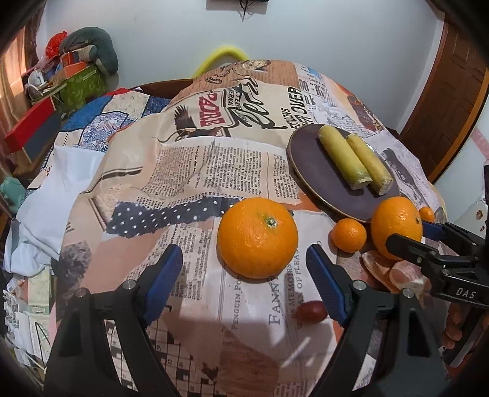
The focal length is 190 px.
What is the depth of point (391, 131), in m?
1.75
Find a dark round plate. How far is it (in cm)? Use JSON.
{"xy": [313, 165], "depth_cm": 23.4}
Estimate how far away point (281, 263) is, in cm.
12.5
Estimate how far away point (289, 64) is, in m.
0.52
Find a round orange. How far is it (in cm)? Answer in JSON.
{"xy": [257, 232], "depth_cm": 12.3}
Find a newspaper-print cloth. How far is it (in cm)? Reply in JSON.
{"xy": [226, 335], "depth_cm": 11.0}
